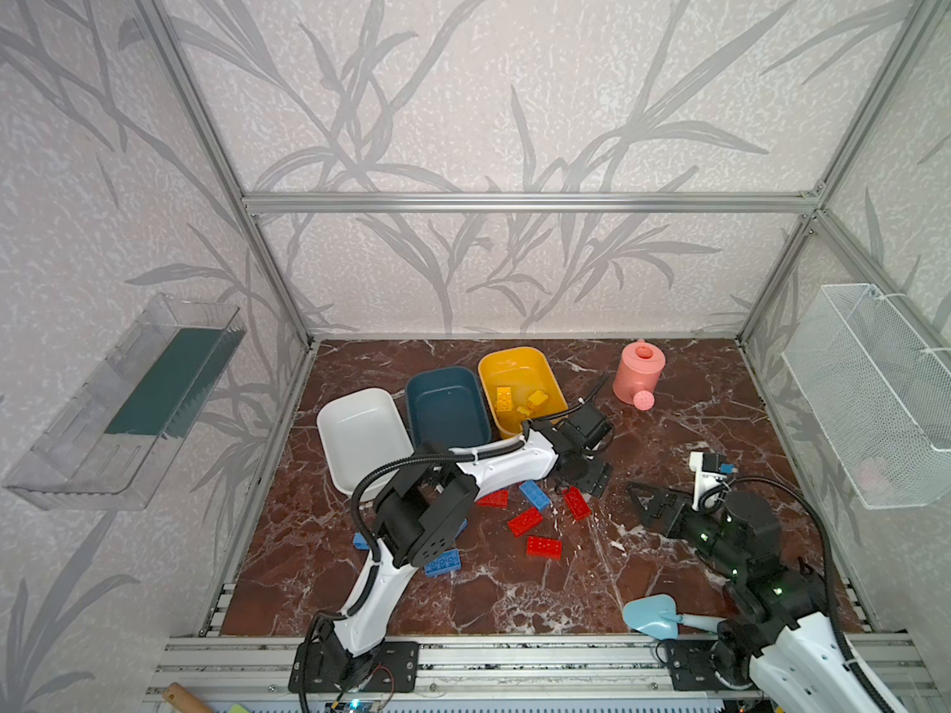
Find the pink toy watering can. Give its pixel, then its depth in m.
(641, 361), 1.022 m
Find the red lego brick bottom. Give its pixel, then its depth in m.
(546, 548), 0.859 m
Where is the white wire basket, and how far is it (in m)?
(896, 440), 0.778 m
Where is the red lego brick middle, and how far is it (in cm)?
(532, 518), 89.6 cm
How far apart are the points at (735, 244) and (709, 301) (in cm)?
17.2
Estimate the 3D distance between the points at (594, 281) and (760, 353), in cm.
48.9
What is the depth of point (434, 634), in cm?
78.9
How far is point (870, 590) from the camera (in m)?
0.864
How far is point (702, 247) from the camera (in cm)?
107.3
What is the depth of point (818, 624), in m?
0.547
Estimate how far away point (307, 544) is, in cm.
88.4
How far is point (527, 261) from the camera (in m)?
1.101
